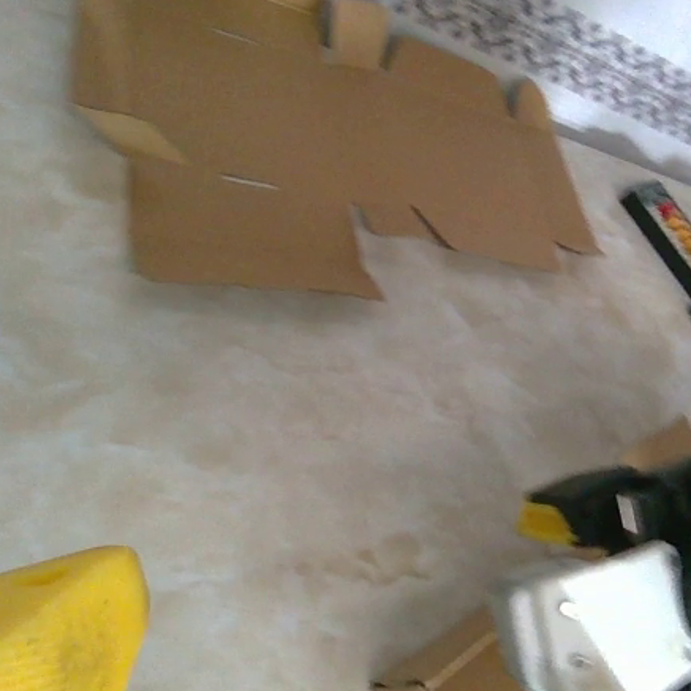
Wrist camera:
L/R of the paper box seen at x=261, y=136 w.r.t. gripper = left
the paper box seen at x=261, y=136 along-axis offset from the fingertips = 395 mm
